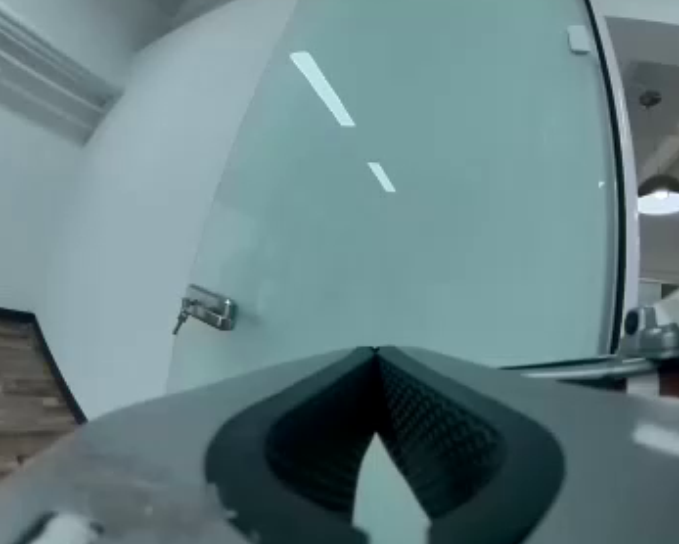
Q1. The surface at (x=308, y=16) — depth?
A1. 719 mm.

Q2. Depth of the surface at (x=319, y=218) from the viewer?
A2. It's about 614 mm away.

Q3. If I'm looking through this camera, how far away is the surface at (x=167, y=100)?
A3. The surface at (x=167, y=100) sits about 1205 mm away.

